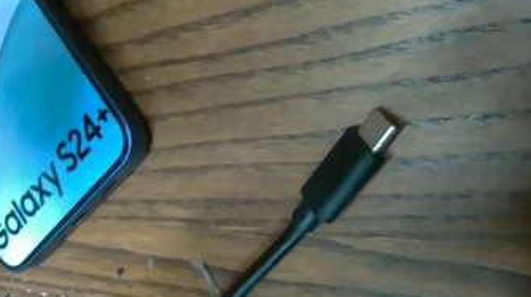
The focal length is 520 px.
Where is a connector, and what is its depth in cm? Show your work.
Position in the image: (345, 170)
Edges: (314, 213), (388, 116)
Size in the image = √((388 - 314)² + (213 - 116)²) = 122 px
True size ≈ 2.8 cm
Distance = focal length × true size / size in the image = 520 × 2.8 / 122 = 11.9 cm
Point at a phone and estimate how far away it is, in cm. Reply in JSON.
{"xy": [24, 111], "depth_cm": 15.2}
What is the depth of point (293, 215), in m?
0.127
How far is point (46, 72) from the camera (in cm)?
14.6
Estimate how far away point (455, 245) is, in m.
0.113
